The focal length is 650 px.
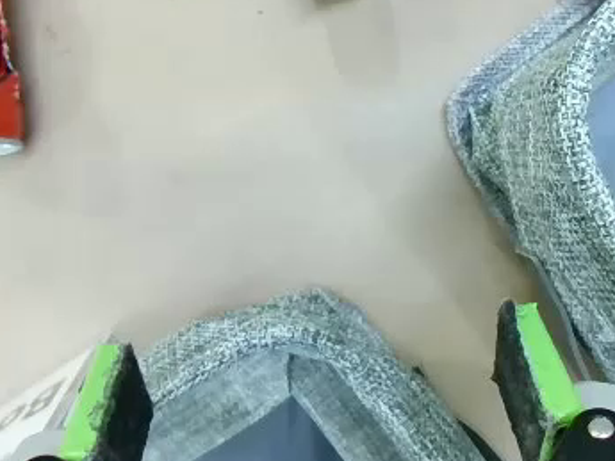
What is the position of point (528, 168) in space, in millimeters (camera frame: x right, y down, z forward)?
(54, -15, 152)

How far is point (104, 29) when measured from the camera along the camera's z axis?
26.5 centimetres

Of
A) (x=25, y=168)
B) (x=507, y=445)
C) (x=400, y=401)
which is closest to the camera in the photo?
(x=400, y=401)

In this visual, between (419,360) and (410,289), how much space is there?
1.11 inches

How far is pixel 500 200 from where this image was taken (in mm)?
232

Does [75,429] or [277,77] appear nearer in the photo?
[75,429]

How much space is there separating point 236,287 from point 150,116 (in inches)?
3.13

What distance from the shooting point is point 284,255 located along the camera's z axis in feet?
0.835

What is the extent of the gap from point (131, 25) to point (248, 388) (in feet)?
0.526

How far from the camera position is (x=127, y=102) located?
0.263 meters

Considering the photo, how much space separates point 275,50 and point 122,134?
0.074m

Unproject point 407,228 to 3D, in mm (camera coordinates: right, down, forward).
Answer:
(39, 0, 248)

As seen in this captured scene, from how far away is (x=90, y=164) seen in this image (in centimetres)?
26.5

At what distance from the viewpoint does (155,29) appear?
0.261 metres

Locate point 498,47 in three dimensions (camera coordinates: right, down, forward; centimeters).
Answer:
(7.7, -7.2, 24.3)

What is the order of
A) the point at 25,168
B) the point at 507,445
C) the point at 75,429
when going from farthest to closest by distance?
the point at 25,168
the point at 507,445
the point at 75,429

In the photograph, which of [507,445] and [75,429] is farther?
[507,445]

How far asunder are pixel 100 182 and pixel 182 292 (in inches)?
2.32

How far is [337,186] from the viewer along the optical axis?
9.91 inches

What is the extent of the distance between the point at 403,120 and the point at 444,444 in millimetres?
126

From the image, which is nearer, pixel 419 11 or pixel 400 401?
pixel 400 401

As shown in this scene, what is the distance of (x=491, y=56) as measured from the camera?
0.244 metres

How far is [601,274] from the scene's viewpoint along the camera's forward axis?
0.141 m
